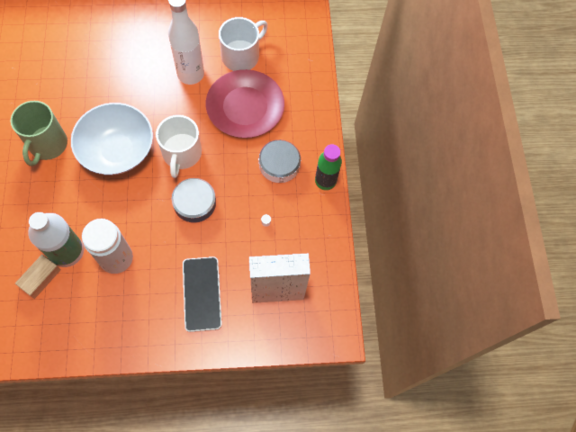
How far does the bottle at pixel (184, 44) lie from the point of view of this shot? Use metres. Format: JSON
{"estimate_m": 1.2}
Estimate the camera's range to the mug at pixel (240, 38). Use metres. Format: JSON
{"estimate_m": 1.4}
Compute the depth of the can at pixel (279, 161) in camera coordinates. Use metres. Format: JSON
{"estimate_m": 1.2}
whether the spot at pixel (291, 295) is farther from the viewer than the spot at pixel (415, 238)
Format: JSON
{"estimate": false}
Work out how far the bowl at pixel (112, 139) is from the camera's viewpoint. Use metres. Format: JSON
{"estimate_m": 1.3}
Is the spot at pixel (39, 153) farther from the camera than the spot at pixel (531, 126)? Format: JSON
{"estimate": false}
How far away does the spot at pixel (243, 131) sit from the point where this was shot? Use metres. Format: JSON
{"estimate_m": 1.3}
